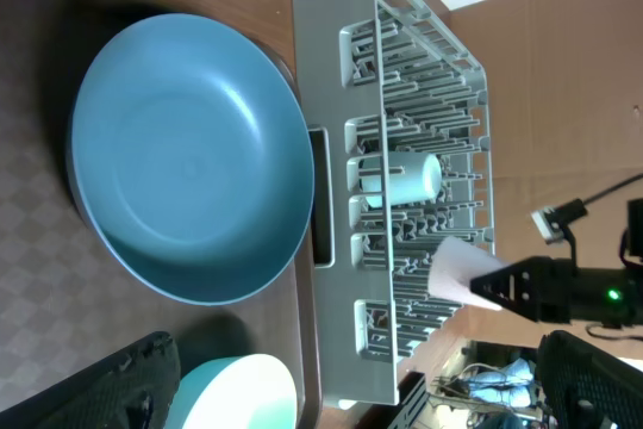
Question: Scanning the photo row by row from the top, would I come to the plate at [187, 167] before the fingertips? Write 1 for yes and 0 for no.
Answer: 1.

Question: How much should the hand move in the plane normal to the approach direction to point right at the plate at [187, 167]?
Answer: The alignment correction needed for the plate at [187, 167] in the gripper's own frame is 133 mm to the left and 28 mm down.

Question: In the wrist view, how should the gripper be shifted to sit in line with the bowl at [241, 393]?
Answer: The move is 90 mm to the left and 186 mm down.

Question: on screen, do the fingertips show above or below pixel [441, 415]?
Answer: In the photo, the fingertips are above pixel [441, 415].

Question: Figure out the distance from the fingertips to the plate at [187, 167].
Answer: My estimate: 257 mm.

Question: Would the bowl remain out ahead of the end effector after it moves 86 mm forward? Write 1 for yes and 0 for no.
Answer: 1

